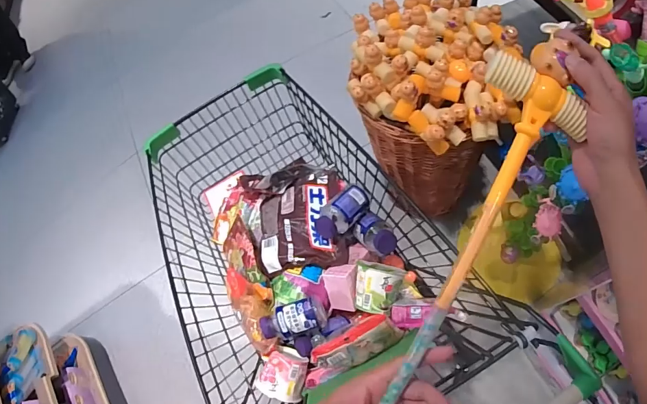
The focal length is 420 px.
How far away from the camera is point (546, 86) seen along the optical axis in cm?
31.6

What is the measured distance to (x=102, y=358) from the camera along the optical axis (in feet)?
4.55

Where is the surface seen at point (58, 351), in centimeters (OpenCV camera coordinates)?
(-99.5, 51.6, 126.2)

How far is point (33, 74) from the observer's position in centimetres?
206.7

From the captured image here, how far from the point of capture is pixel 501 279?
1.25 meters

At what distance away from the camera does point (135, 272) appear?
5.374ft

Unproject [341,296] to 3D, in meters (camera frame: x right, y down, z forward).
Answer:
(0.035, 0.187, 0.824)

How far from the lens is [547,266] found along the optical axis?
1.22 meters

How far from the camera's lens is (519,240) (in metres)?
1.12

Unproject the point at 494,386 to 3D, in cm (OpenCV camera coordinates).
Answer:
(50.8, 54.9, 110.0)

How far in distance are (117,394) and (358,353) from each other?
110.5 centimetres

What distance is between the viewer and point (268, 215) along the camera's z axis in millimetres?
944

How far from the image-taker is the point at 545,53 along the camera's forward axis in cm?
31.0

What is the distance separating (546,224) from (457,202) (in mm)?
586
